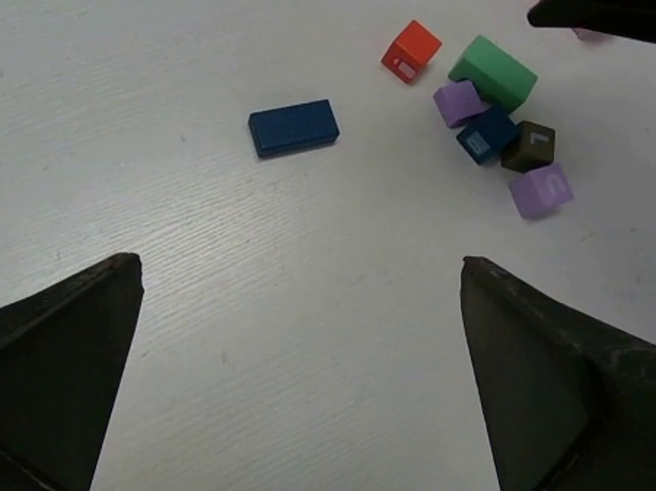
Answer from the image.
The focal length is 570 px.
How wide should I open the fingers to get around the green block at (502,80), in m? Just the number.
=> 0.037
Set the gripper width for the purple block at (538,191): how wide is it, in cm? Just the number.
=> 4.0
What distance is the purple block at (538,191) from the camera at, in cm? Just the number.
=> 42.2
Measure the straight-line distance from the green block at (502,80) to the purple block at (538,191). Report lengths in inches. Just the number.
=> 3.6
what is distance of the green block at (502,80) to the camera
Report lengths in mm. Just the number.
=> 443
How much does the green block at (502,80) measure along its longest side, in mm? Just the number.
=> 60
